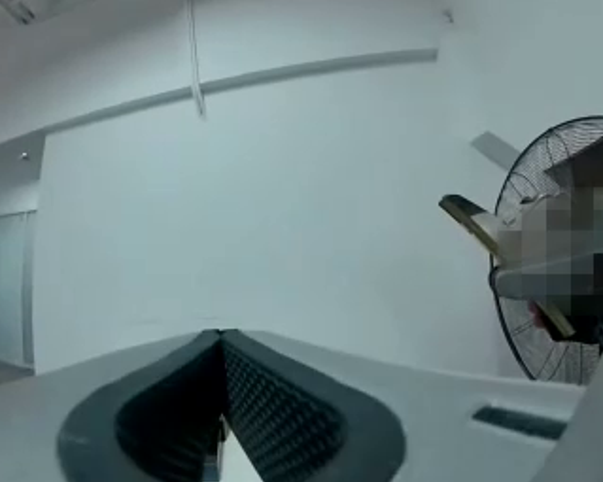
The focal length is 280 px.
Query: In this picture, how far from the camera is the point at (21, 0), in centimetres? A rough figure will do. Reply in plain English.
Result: From the lens, the point at (21, 0) is about 101 centimetres away.
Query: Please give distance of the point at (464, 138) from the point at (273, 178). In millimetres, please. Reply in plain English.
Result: The vector from the point at (464, 138) to the point at (273, 178) has a length of 936 millimetres.
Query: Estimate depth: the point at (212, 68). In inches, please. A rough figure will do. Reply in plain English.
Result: The point at (212, 68) lies at roughly 48 inches from the camera.
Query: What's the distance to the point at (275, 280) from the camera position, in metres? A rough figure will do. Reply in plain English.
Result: Seen from the camera, the point at (275, 280) lies at a depth of 1.19 metres.
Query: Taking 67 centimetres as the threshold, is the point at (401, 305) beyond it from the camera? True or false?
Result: True
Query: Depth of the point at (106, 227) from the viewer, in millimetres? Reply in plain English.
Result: The estimated depth of the point at (106, 227) from the camera is 1166 millimetres.
